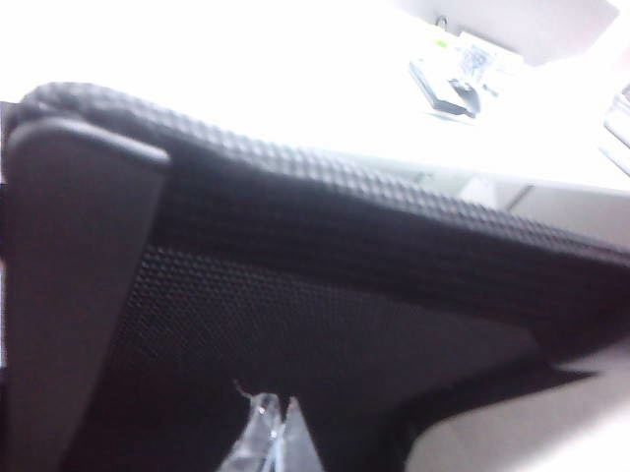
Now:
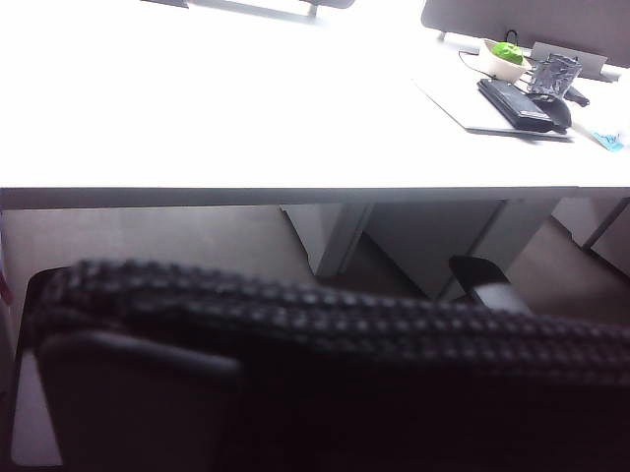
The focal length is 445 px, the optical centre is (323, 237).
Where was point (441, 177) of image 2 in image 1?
[363, 145]
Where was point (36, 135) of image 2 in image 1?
out of view
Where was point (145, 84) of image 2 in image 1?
out of view
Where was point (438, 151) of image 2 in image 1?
[363, 121]
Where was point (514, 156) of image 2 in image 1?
[429, 135]
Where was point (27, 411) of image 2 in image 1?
out of view
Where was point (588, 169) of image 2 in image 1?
[490, 154]
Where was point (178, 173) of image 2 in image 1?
hidden
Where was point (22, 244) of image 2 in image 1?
out of view
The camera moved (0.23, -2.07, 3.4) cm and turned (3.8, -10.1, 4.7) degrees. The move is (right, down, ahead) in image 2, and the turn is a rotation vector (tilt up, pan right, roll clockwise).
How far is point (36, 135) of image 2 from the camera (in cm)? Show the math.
Match in image 1: out of view, so can't triangulate
Depth by eye ≈ 45.1 cm
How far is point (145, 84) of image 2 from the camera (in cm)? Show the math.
Match in image 1: out of view, so can't triangulate
Depth by eye ≈ 59.9 cm
